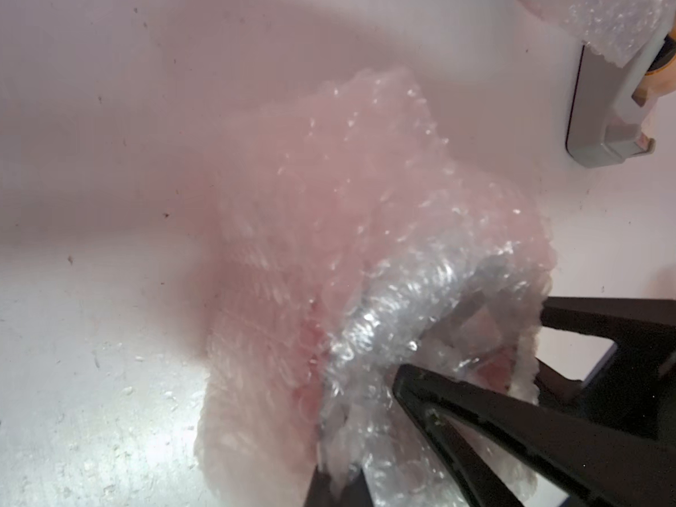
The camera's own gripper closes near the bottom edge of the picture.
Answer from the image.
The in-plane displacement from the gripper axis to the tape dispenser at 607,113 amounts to 201 mm to the right and 59 mm up.
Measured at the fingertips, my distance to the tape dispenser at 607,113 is 314 mm.
